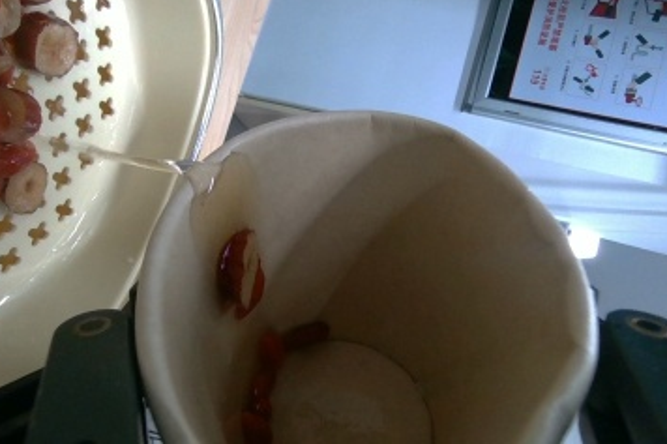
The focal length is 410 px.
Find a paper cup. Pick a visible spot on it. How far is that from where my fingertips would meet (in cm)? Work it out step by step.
Where the fingertips would meet: pixel (340, 242), depth ≈ 11.2 cm
Paper cup: pixel (435, 276), depth ≈ 11.0 cm
Forward = object depth − fingertip depth = 11.0 − 11.2 = -0.2 cm
Right of the fingertips ≈ 2.5 cm
Down from the fingertips ≈ 0.9 cm
Total distance = √(forward² + right² + down²) = √((-0.2)² + 2.5² + 0.9²) = 2.7 cm
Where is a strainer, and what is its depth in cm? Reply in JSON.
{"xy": [128, 227], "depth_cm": 14.3}
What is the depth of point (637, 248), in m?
1.876
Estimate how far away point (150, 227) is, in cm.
14.4
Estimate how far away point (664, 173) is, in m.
1.259
